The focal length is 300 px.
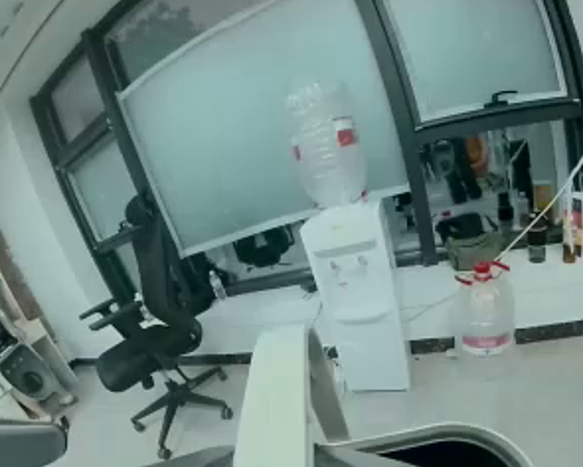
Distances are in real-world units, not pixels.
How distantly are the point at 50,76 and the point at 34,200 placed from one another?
107.5 centimetres

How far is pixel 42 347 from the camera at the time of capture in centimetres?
212.5

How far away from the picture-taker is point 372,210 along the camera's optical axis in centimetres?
105.3

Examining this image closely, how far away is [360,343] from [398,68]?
4.273 ft

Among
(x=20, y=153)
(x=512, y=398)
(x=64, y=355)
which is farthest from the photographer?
(x=64, y=355)

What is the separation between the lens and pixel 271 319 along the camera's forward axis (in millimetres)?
1680

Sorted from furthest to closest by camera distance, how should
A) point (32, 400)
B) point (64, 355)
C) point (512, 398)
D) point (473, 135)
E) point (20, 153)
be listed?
point (64, 355)
point (20, 153)
point (32, 400)
point (473, 135)
point (512, 398)

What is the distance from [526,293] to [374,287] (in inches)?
29.70

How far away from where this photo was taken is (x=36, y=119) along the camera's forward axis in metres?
2.184

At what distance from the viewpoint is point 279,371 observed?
0.330 ft

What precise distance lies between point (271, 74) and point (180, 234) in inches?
48.96

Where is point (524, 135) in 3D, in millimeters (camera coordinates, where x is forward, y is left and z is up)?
(1416, -1252, 583)

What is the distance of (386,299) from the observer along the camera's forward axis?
111.9 cm

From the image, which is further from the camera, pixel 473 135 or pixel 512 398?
pixel 473 135

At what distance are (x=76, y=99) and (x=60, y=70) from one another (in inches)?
11.94

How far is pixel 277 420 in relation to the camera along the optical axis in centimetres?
8.5

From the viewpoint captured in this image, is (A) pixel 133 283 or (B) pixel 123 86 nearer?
(B) pixel 123 86

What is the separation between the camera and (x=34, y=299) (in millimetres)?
2474

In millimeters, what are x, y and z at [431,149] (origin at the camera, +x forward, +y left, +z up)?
(1519, -731, 459)

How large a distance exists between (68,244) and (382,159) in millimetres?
2530

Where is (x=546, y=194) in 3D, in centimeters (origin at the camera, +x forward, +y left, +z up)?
(148.6, -148.0, 29.1)

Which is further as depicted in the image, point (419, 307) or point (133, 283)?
point (133, 283)

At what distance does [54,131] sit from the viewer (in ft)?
7.438
